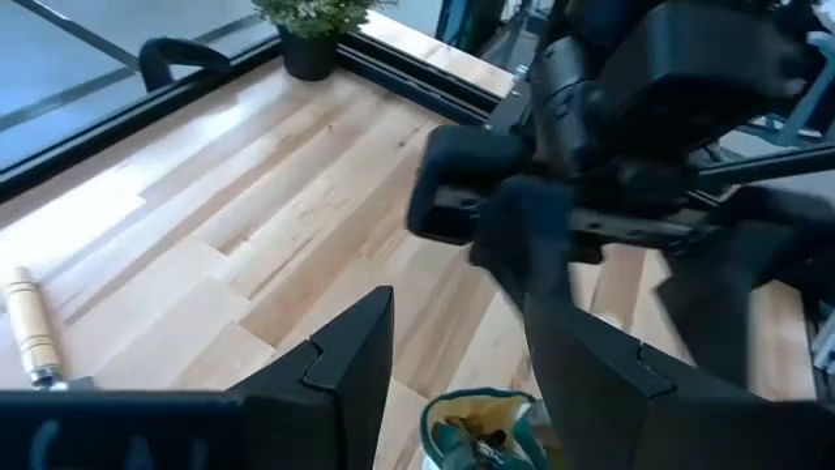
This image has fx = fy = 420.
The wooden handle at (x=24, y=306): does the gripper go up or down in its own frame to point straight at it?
down

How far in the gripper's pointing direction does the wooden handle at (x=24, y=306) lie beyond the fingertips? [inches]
7.1 inches

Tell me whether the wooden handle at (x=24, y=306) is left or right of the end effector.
left

